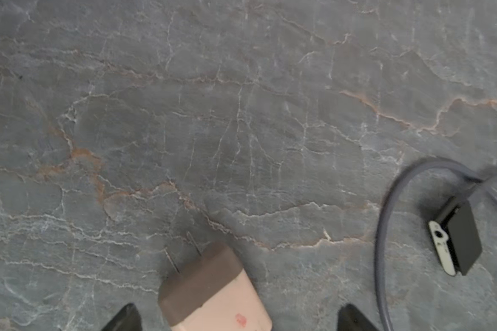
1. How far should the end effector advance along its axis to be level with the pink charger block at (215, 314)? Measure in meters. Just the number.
0.026
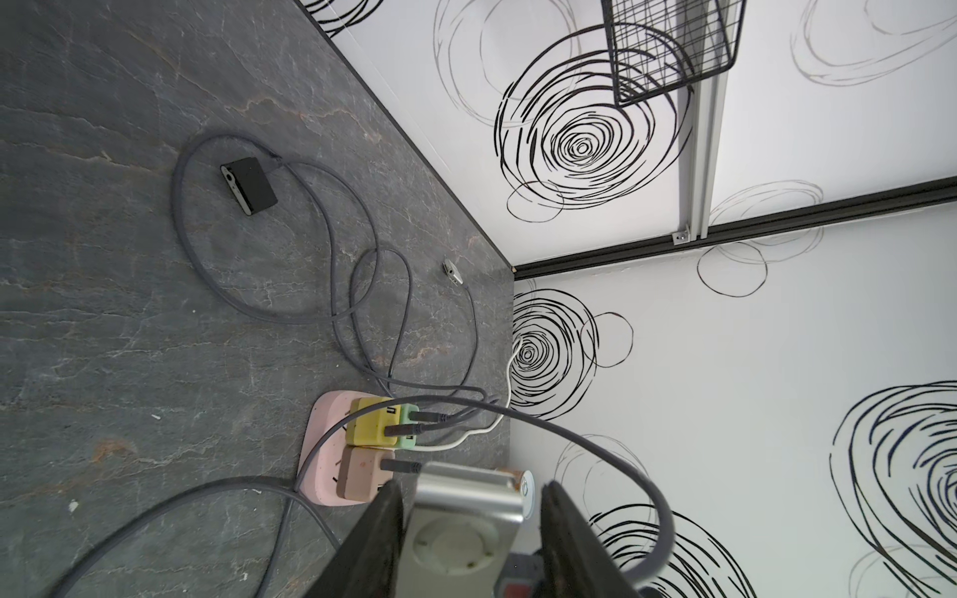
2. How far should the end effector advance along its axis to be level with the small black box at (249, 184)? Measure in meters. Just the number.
0.239
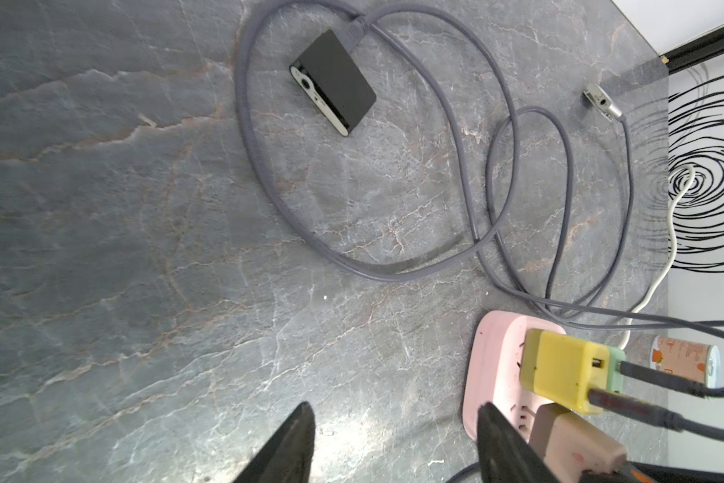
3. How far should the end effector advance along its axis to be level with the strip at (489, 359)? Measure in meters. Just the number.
0.090
